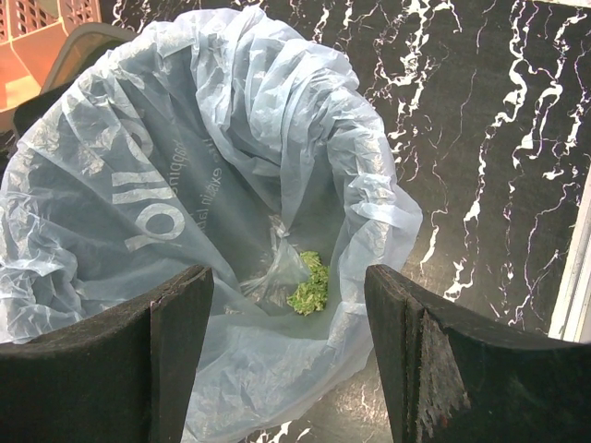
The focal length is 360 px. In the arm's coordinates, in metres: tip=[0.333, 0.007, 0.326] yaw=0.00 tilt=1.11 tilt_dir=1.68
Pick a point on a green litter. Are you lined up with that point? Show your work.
Green litter: pixel (308, 299)
Spot straight below the gripper: (335, 292)
Offset right in the picture: about -0.030 m
Offset up in the picture: about -0.008 m
Picture right, in the arm's axes = (cos(yaw), sin(yaw)) = (cos(0.00), sin(0.00)) = (1.000, 0.000)
Picture up, in the arm's axes = (-sin(yaw), cos(yaw)) = (0.000, 1.000)
Move = offset right * picture right + offset up * picture up = -0.030 * (1.000, 0.000) + (-0.008) * (0.000, 1.000) = (-0.030, -0.008) m
New position = tip + move = (0.333, 0.007) + (-0.030, -0.008) = (0.303, -0.001) m
Length of the move = sqrt((-0.030)^2 + (-0.008)^2) = 0.031 m
Lined up (within 0.02 m)? 0.031 >= 0.02, so no
